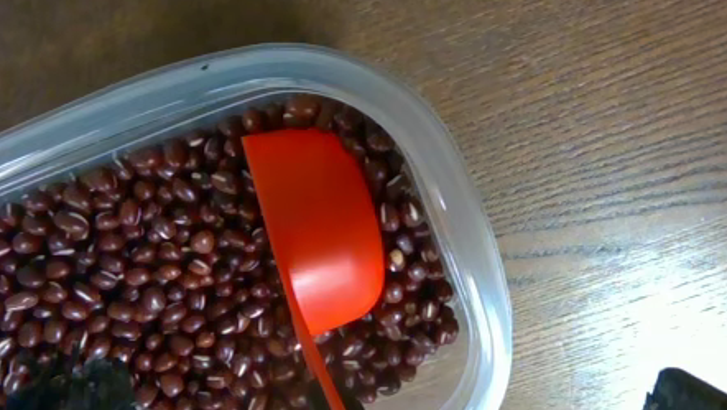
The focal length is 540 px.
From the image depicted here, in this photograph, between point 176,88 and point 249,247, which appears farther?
point 249,247

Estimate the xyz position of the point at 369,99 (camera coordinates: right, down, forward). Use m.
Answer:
(0.001, -0.023, 0.117)

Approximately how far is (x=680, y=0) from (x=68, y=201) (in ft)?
0.661

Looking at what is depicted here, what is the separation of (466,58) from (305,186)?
79mm

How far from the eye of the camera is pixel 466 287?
0.414ft

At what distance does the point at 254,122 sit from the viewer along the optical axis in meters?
0.145

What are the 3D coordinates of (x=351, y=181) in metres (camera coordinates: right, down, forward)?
(-0.003, -0.006, 0.144)

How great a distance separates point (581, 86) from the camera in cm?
18.2

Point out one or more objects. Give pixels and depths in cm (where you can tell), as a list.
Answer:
- clear tub (476, 310)
- beans (122, 310): 15.8 cm

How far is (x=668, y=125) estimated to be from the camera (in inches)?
7.23

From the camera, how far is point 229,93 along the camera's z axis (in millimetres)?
118

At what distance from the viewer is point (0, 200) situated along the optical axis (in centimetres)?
14.7

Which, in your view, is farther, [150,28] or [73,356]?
[150,28]

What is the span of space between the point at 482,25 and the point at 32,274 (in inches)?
6.16

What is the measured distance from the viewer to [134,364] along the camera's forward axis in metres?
0.161

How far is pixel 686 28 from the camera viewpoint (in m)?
0.175

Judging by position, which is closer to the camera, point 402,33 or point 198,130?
point 198,130

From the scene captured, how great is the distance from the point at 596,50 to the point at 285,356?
144mm
